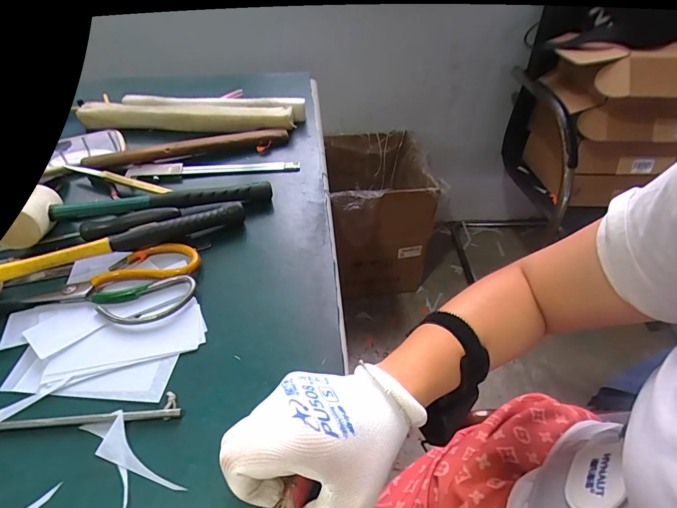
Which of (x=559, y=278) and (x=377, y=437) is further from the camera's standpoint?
(x=559, y=278)

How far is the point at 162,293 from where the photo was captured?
0.355 metres

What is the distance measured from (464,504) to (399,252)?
868 mm

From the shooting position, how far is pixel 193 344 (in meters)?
0.321

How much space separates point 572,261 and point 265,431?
272mm

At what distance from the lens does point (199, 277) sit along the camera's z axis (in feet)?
1.243

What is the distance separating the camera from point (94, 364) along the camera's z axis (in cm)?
30.5

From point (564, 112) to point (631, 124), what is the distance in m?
0.147

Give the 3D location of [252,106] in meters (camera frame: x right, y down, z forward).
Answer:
(-0.140, -0.241, 0.597)

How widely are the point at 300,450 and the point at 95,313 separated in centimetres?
24.8

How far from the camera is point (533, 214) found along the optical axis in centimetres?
157.9

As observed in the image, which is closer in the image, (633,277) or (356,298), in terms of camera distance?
(633,277)

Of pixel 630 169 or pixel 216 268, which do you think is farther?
pixel 630 169

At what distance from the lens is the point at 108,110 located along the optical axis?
56.9 cm

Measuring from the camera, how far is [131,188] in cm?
47.8

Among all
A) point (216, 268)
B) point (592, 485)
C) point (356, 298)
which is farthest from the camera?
point (356, 298)

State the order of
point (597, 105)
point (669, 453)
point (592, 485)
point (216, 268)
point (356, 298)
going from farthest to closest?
point (356, 298) > point (597, 105) > point (216, 268) > point (592, 485) > point (669, 453)

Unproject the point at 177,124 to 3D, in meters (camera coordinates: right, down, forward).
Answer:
(-0.255, -0.205, 0.581)

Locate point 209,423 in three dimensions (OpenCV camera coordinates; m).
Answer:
(-0.098, 0.129, 0.277)

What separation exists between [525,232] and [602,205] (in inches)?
24.06

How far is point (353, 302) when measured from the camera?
1.278 meters

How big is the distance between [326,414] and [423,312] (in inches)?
44.32

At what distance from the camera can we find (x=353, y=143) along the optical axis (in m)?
1.247
